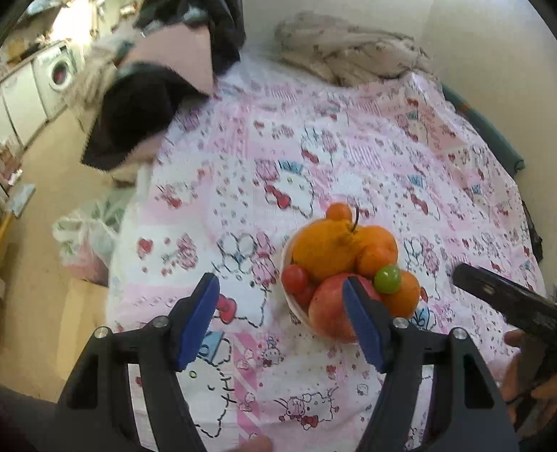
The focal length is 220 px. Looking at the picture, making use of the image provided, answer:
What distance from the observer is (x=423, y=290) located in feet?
1.06

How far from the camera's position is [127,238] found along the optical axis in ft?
0.92

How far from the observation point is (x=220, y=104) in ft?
1.55

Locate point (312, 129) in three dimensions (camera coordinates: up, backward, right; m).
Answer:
(0.242, -0.516, 0.084)

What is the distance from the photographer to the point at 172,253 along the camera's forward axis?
280 mm

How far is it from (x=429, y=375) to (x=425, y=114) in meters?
0.79

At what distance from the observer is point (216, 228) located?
31.5 centimetres

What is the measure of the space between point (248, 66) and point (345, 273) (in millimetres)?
999

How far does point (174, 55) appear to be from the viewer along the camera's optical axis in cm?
30.3

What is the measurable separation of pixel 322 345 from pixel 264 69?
3.440 feet

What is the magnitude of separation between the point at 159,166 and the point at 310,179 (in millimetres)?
288

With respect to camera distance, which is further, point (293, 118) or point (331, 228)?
point (293, 118)

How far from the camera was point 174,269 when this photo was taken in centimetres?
26.9

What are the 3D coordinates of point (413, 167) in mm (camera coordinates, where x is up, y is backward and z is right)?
(162, -518, 376)

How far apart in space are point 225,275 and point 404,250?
1.038 ft

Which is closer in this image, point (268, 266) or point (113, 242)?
point (268, 266)

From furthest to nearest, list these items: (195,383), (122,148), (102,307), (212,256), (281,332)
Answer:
(102,307), (122,148), (212,256), (281,332), (195,383)

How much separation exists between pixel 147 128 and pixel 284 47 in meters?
0.96

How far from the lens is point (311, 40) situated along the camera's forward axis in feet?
2.45

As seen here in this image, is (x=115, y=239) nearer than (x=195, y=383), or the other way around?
(x=195, y=383)

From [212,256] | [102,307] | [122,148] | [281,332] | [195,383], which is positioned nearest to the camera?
[195,383]

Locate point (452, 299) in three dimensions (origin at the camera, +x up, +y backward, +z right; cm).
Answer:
(-14.5, -31.1, 33.4)

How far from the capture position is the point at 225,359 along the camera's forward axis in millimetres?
216
